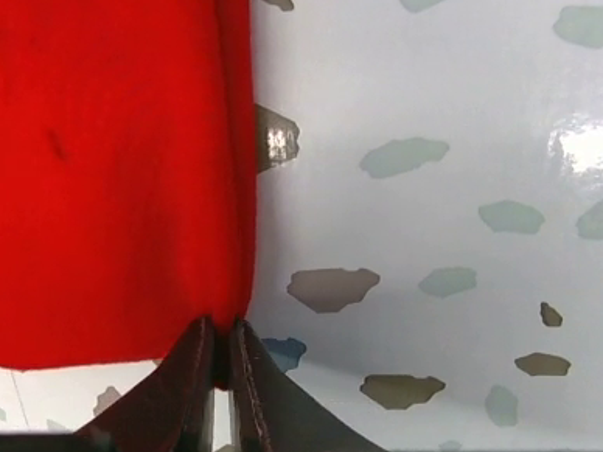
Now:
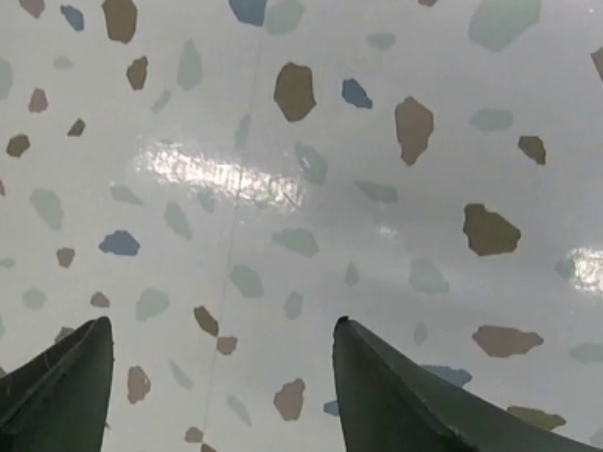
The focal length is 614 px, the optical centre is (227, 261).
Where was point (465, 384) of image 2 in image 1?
[299, 360]
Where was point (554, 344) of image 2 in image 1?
[394, 280]
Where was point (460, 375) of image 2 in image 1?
[291, 347]
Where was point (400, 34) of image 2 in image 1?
out of view
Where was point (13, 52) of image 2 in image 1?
out of view
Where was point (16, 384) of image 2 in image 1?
on the gripper
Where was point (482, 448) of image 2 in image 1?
on the gripper
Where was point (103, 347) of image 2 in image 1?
on the gripper
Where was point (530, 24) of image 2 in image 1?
out of view
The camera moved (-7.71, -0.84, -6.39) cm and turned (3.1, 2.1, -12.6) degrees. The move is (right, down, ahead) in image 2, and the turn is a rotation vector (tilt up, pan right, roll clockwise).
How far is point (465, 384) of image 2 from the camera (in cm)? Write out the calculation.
In image 1: (299, 360)
Lens distortion: small
With the camera's turn undone = (299, 360) rotated by (-3.1, -2.1, 12.6) degrees = (250, 405)
Shift in x = 250 - 465 = -215 px
Pixels from centre = 250 - 227 = 23 px
Depth = (focal length · move right - pixels from centre · move ahead) / shift = (614 · (-7.71) - 23 · (-6.39)) / (-215) = (-4733.94 - (-146.97)) / (-215) = -4586.97 / (-215) = 21.3 cm
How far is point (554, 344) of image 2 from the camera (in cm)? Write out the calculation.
In image 1: (394, 280)
Lens distortion: small
With the camera's turn undone = (394, 280) rotated by (-3.1, -2.1, 12.6) degrees = (359, 346)
Shift in x = 359 - 554 = -195 px
Pixels from centre = 359 - 227 = 132 px
Depth = (focal length · move right - pixels from centre · move ahead) / shift = (614 · (-7.71) - 132 · (-6.39)) / (-195) = (-4733.94 - (-843.48)) / (-195) = -3890.46 / (-195) = 20.0 cm
